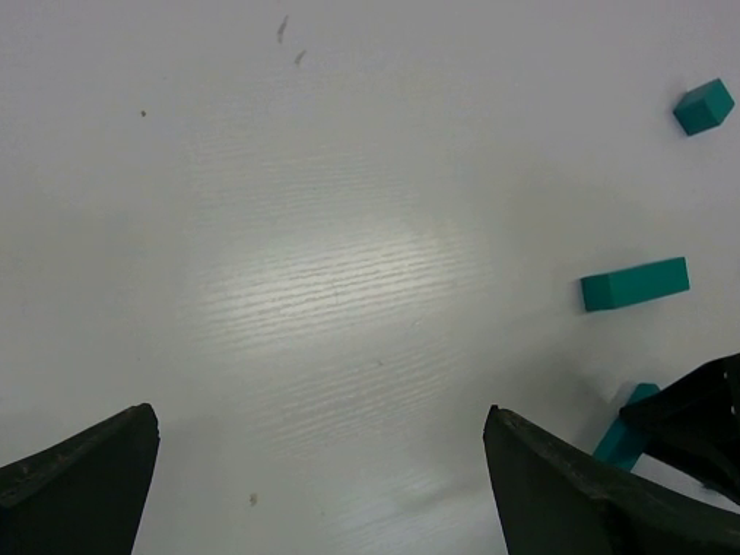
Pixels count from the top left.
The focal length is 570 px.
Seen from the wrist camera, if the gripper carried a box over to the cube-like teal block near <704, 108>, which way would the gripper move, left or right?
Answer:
Right.
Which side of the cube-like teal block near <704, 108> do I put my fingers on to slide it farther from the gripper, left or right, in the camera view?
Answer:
Left.
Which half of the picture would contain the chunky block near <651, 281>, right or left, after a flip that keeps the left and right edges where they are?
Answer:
Right.
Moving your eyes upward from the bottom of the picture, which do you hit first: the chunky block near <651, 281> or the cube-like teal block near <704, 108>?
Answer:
The chunky block.
